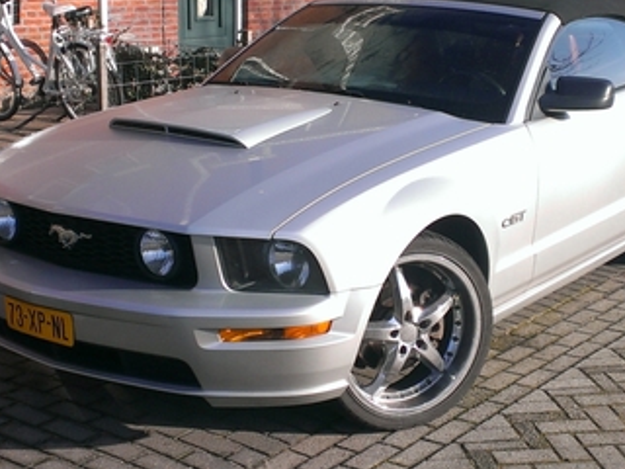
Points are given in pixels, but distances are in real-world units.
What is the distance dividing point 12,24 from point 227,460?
7.10 meters

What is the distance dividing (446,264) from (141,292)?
46.6 inches

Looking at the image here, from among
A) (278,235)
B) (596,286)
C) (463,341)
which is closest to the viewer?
(278,235)

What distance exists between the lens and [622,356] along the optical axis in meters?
5.42

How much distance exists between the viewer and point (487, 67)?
532 centimetres

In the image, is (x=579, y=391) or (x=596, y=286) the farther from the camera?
(x=596, y=286)

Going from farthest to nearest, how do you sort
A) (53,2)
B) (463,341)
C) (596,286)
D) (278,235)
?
(53,2)
(596,286)
(463,341)
(278,235)

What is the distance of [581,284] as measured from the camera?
657 centimetres

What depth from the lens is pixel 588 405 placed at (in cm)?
483

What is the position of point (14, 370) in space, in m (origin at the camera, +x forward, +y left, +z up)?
(5.24, 1.29, -0.59)

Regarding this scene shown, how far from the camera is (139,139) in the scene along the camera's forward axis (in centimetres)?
486

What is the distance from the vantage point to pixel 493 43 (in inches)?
213

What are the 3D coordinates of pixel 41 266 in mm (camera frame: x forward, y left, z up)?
(4525, 1019, -120)

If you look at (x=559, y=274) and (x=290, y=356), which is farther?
(x=559, y=274)

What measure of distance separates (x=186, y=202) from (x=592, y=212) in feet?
7.52

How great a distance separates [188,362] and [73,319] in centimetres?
47

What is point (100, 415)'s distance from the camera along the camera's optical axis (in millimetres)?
4739

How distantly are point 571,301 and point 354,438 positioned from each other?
2.14 meters

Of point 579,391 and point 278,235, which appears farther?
point 579,391

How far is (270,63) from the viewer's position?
5888mm

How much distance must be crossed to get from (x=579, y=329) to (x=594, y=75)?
125 cm

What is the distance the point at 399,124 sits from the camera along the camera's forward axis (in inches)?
193

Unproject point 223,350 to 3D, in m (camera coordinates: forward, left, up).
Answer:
(4.05, 0.30, -0.39)
